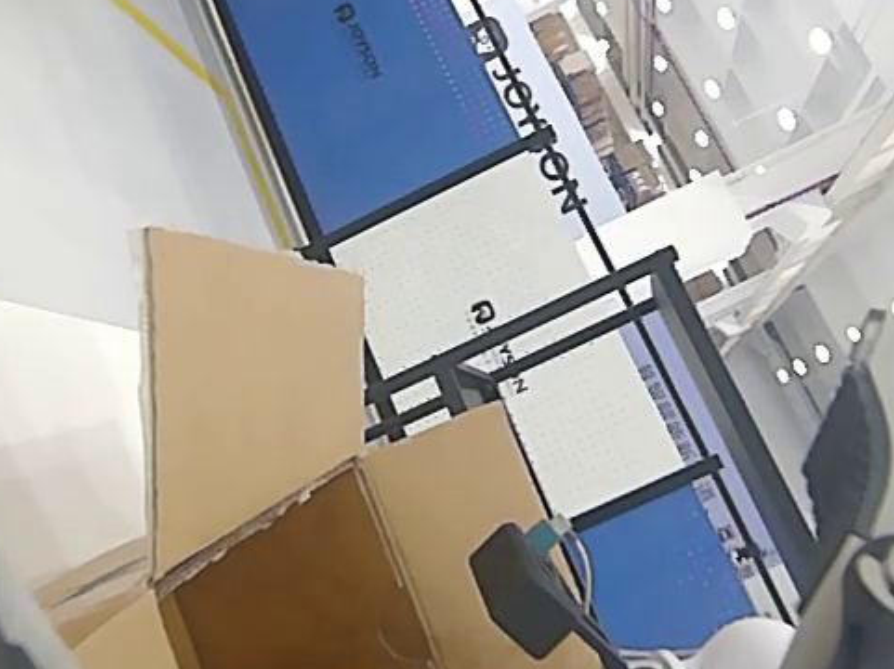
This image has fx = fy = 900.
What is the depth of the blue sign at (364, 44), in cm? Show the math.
Real size: about 86.5 cm
Opposite edges: (261, 93), (451, 4)
Apparent size = sqrt((451 - 261)^2 + (93 - 4)^2) = 210 px
Distance from the camera = focal length * real size / apparent size = 900 * 86.5 / 210 = 370.7 cm
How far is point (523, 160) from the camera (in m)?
3.45
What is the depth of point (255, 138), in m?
3.69
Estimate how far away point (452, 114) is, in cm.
352.8
